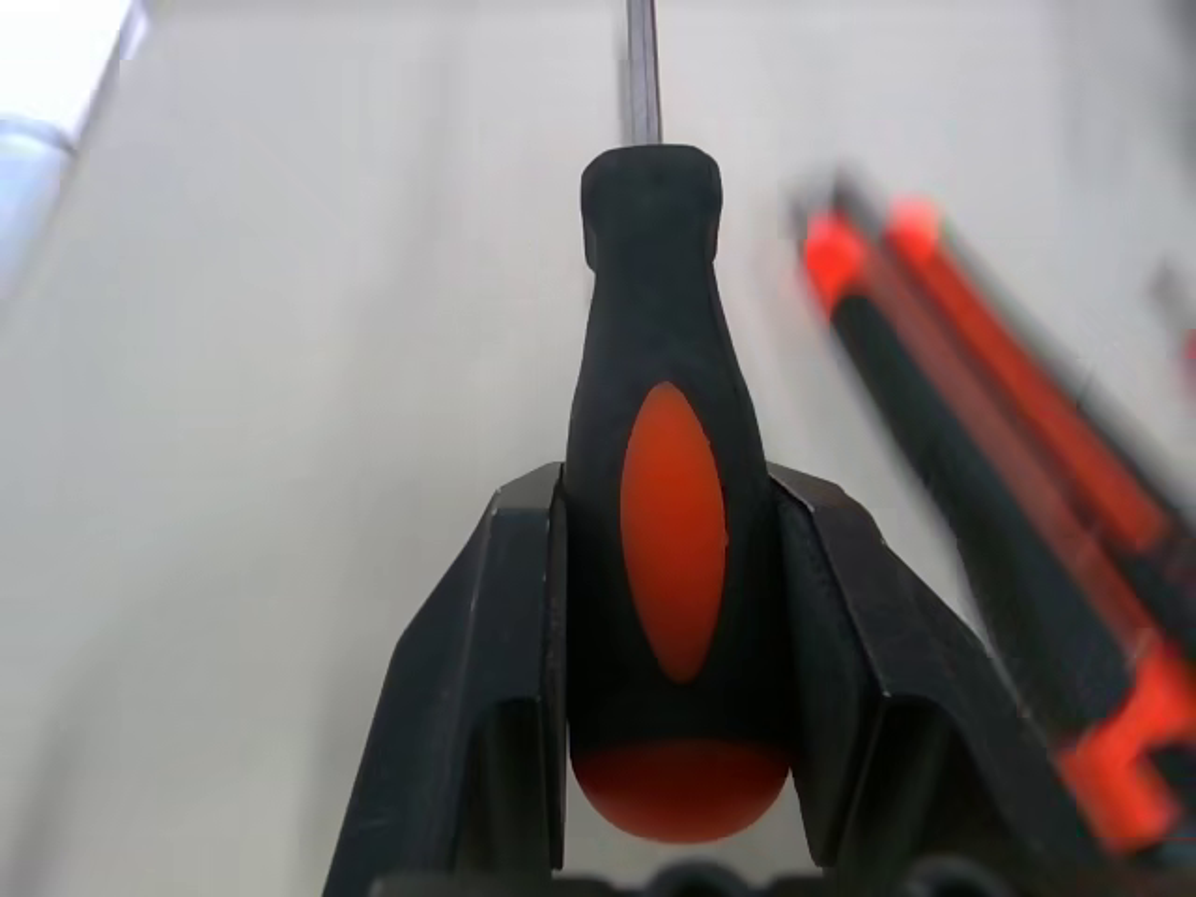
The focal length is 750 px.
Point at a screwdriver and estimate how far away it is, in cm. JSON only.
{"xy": [679, 701], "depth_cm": 7.1}
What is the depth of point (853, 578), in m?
0.064
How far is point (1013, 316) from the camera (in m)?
0.171
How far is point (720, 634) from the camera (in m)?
0.072
